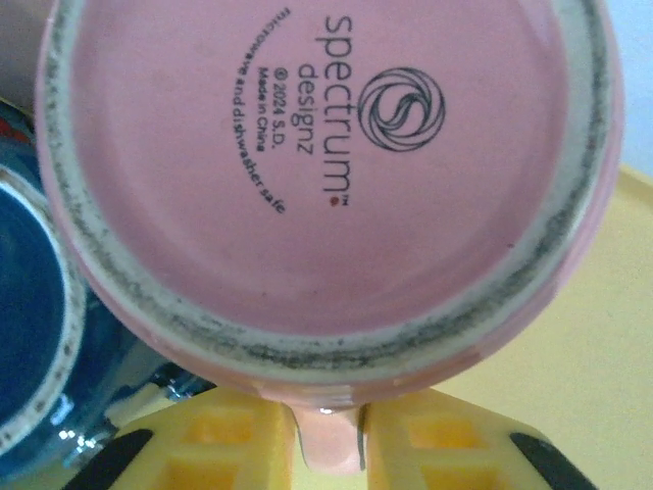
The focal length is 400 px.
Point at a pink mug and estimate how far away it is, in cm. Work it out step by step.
Pixel: (324, 199)
Edges: (64, 236), (592, 236)
Apparent size = 592 - 64 = 528 px
True size ≈ 7.7 cm
Depth = focal length * true size / apparent size = 400 * 7.7 / 528 = 5.8 cm
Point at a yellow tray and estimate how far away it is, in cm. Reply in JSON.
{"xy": [572, 378], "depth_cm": 15.8}
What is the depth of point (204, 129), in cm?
6.3
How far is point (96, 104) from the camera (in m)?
0.063
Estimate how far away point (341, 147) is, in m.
0.062
